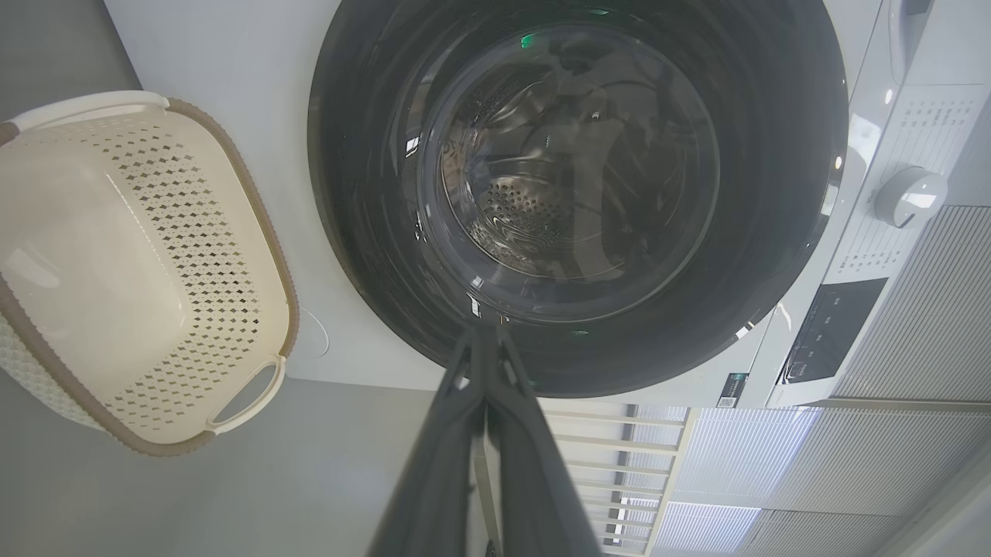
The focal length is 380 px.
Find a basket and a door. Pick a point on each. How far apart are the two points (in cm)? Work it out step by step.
Basket: at (193, 254), depth: about 42.3 cm
Door: at (372, 194), depth: about 35.4 cm
Offset in the image plane: about 23.5 cm
Depth offset = 42.3 - 35.4 = 6.9 cm
Straight-line distance = sqrt(offset in the image plane^2 + depth offset^2) = sqrt(23.5^2 + 6.9^2) = 24.5 cm
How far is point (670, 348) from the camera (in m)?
0.391
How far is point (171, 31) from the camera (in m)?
0.334
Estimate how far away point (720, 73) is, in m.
0.277
